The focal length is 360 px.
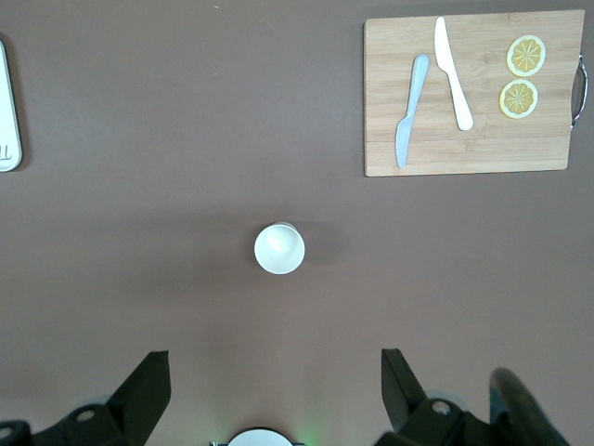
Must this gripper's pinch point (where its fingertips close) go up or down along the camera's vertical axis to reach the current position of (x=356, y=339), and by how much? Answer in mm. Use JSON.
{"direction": "down", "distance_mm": 151}

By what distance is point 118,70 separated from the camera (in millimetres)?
572

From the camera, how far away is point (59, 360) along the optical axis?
67.1 centimetres

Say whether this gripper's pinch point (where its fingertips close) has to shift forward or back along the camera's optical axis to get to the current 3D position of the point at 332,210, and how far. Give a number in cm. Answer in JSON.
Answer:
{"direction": "forward", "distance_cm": 44.9}

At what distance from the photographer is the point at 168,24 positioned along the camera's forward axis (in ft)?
1.832

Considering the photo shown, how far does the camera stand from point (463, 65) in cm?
55.8

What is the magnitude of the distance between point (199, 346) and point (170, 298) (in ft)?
0.341

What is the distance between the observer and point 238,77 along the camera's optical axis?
1.879 feet

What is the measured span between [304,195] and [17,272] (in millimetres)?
534

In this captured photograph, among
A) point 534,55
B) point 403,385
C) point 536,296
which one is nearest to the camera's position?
point 403,385

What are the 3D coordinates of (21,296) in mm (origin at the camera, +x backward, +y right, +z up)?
(-647, -505, -132)

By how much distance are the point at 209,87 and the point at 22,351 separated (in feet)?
1.967

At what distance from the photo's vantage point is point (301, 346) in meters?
0.660

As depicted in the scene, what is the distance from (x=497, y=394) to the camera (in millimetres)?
144

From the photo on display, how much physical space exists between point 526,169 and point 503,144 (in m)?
0.060

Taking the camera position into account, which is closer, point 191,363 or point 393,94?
point 393,94

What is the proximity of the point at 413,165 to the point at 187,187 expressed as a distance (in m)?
0.378

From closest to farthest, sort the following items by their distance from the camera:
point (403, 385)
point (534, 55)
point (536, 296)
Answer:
point (403, 385), point (534, 55), point (536, 296)

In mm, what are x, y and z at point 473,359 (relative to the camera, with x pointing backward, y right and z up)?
(-662, 325, -250)

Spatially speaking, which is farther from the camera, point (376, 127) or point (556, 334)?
point (556, 334)

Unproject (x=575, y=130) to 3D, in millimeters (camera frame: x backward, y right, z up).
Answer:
(-583, 454, 154)

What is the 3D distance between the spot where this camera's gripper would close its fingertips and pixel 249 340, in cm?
52.5

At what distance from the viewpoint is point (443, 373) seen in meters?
0.669

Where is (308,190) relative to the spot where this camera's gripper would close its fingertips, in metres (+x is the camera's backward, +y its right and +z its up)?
(-0.443, 0.027, 0.116)

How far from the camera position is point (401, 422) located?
4.71 inches

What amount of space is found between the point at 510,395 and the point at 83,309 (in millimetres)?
709

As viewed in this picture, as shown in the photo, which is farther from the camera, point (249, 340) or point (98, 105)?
point (249, 340)
